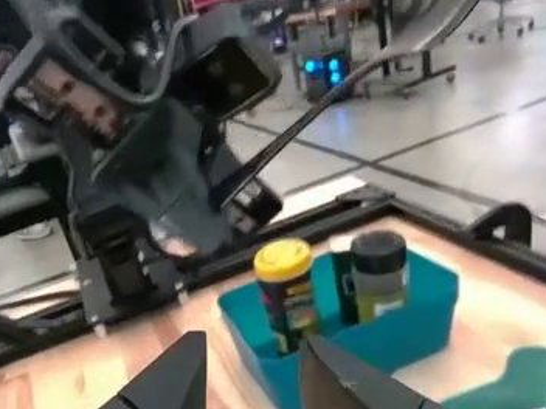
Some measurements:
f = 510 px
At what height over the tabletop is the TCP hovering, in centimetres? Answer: 24.9 centimeters
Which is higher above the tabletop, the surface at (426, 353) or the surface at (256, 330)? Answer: the surface at (256, 330)
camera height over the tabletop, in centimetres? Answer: 32.0 centimeters
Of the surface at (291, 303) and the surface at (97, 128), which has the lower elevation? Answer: the surface at (291, 303)
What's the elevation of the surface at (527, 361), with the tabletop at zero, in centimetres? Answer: 5.3 centimeters
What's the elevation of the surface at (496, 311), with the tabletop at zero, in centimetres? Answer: 0.0 centimeters
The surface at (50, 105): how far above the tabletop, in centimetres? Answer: 28.8 centimeters
